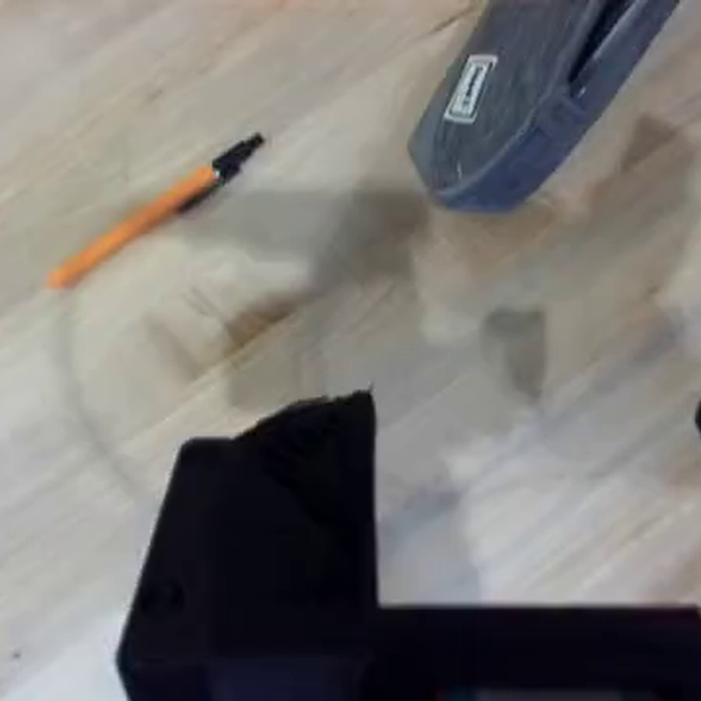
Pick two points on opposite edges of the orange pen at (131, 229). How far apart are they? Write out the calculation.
Real span ≈ 14.9 cm
Endpoints: (49, 285), (266, 140)
Span in the image = √((266 - 49)² + (285 - 140)²) = 261 px
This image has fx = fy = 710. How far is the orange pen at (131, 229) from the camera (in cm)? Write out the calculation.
Depth = focal length × real span / span in the image = 710 × 14.9 / 261 = 40.5 cm
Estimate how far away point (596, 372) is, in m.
0.46
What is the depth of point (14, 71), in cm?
39.1
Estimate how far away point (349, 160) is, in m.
0.42
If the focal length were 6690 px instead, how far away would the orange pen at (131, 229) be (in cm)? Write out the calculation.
Depth = focal length × real span / span in the image = 6690 × 14.9 / 261 = 381.9 cm
